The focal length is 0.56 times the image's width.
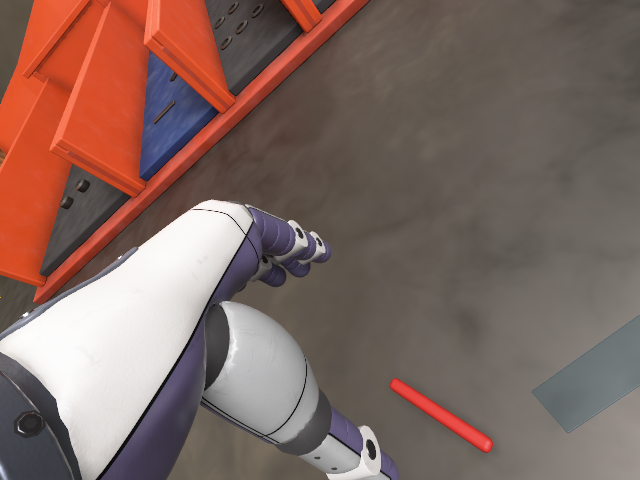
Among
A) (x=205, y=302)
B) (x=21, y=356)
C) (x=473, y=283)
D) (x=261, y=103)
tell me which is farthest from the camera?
(x=261, y=103)

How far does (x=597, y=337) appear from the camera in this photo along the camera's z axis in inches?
9.06

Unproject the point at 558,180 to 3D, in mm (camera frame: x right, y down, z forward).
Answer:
(187, -47, 287)

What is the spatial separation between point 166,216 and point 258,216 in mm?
575

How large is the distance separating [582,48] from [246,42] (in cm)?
56.7

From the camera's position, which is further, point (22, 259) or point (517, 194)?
point (22, 259)

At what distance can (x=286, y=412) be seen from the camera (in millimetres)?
104

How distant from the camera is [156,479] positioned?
7.4 centimetres

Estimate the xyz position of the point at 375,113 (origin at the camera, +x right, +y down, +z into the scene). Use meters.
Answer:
(0.068, -0.156, 0.452)

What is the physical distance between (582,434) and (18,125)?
2.290 meters

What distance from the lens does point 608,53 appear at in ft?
1.015

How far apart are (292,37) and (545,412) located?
62.4cm

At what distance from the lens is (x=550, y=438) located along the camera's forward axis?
0.222 meters

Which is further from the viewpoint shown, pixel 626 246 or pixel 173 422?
pixel 626 246

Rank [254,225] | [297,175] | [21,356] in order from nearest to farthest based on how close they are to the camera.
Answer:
[21,356] < [254,225] < [297,175]

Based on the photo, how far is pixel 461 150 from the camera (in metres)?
0.353

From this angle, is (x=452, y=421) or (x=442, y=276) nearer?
(x=452, y=421)

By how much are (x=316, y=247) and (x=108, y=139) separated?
688 mm

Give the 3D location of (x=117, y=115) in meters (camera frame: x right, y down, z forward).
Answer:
(-0.439, -0.270, 0.795)

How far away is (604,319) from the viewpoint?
9.14 inches

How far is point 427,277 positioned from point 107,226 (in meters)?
0.691

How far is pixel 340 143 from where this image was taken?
0.466m

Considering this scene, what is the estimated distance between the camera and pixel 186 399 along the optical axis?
78mm
